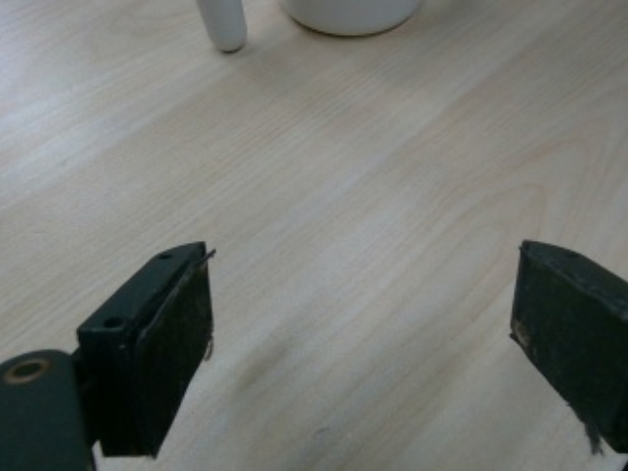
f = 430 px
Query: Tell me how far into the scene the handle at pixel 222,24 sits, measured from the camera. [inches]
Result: 7.1 inches
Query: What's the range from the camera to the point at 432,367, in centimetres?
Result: 11.9 centimetres
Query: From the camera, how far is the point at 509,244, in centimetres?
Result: 13.7 centimetres
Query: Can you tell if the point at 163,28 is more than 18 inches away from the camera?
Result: nope
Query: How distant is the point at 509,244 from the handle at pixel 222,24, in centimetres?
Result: 14.3 centimetres
